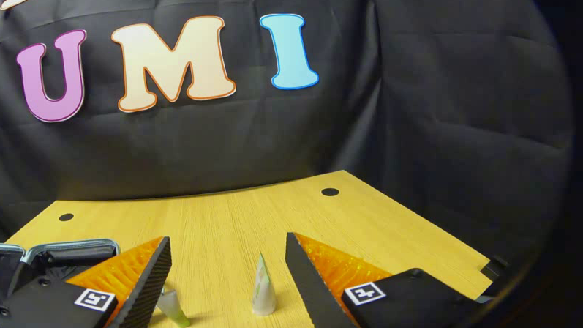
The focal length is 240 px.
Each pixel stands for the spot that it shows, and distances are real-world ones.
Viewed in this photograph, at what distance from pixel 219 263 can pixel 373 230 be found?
370 millimetres

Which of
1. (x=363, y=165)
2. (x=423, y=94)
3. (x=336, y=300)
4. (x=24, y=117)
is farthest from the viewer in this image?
(x=363, y=165)

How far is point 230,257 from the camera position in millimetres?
457

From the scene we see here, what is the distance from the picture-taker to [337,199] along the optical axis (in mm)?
708

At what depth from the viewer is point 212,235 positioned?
1.729 ft

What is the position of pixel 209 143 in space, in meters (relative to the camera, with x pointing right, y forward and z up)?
(-0.251, 0.688, 0.072)

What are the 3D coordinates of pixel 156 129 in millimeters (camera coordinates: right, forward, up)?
(-400, 606, 111)

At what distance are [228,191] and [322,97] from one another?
1.623ft

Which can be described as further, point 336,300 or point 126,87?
point 126,87

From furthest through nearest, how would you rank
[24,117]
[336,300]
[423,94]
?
1. [423,94]
2. [24,117]
3. [336,300]

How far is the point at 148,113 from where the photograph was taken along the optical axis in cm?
58.1

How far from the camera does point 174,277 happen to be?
0.375 m

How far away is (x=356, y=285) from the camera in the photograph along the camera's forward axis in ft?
0.315

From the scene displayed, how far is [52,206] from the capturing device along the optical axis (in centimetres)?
49.3

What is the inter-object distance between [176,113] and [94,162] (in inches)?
13.22

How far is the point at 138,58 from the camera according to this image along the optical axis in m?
0.523

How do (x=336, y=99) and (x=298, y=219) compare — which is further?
(x=336, y=99)

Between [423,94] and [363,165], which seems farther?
[363,165]

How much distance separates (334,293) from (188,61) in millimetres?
732

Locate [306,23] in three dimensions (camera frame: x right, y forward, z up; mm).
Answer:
(91, 723, 570)

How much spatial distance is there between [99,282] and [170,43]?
2.441 ft

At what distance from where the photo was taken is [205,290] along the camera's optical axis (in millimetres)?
356

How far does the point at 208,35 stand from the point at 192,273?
750mm
